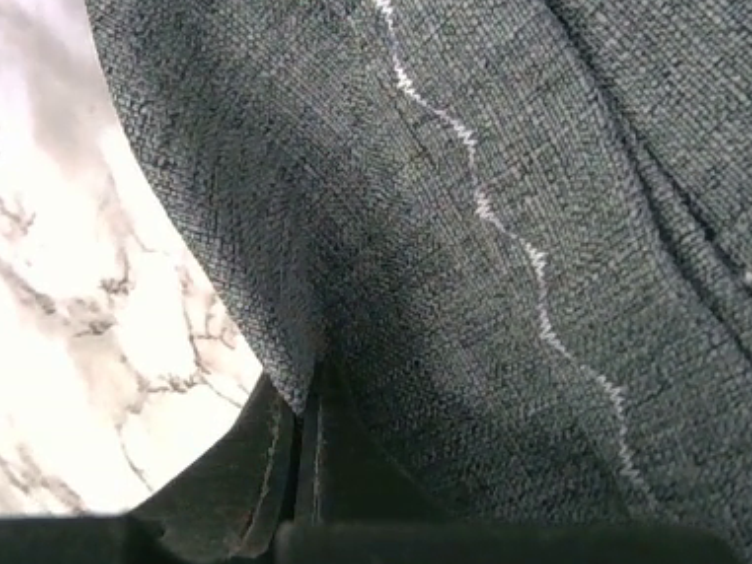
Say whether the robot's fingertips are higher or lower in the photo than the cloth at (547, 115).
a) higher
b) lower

b) lower

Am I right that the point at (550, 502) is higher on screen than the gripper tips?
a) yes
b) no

b) no

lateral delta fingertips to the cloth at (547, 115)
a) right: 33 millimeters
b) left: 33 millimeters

a) right: 33 millimeters

